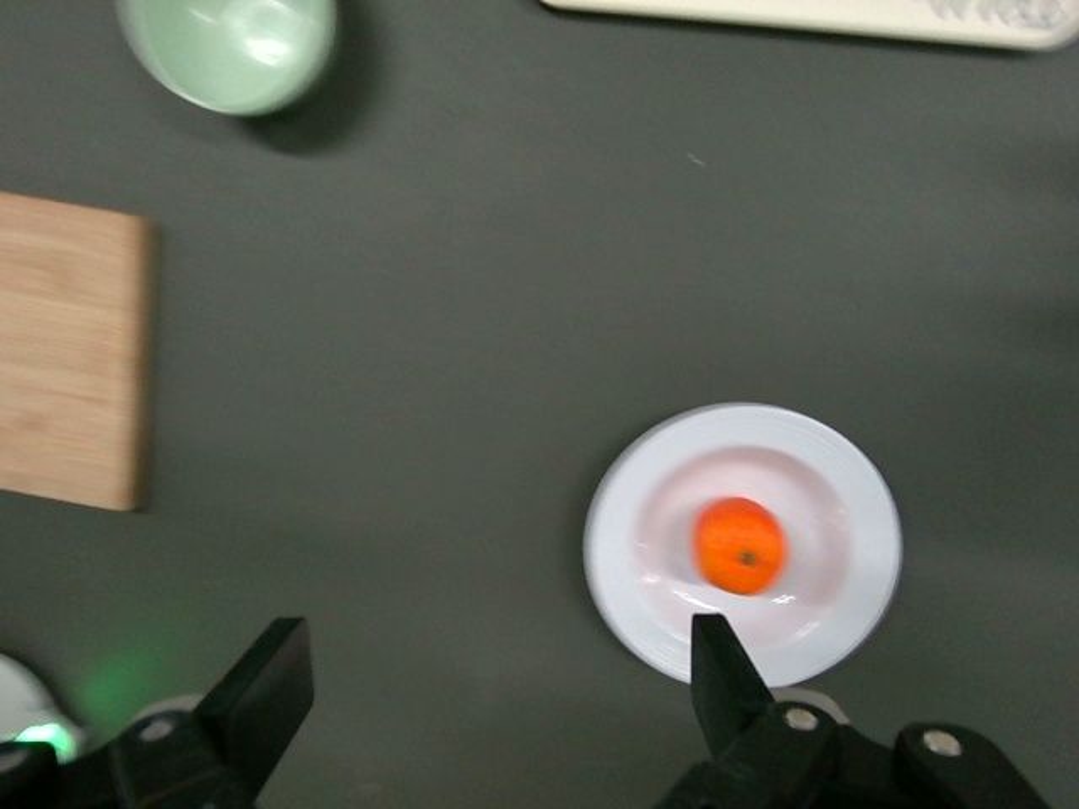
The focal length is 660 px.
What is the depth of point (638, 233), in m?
0.474
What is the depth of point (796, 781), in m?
0.089
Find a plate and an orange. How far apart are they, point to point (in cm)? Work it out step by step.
Plate: at (773, 455), depth ≈ 47.8 cm
Orange: at (739, 546), depth ≈ 47.0 cm
Gap in the image plane ≈ 7.0 cm
Depth gap = 47.8 - 47.0 = 0.8 cm
Total distance = sqrt(gap in the image plane^2 + depth gap^2) = sqrt(7.0^2 + 0.8^2) = 7.0 cm
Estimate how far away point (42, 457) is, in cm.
53.3
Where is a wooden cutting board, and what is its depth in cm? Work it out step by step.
Location: (73, 260)
Edge pixels: (75, 206), (75, 501)
Apparent size = 501 - 206 = 295 px
Real size ≈ 23.7 cm
Distance = focal length * real size / apparent size = 660 * 23.7 / 295 = 53.0 cm
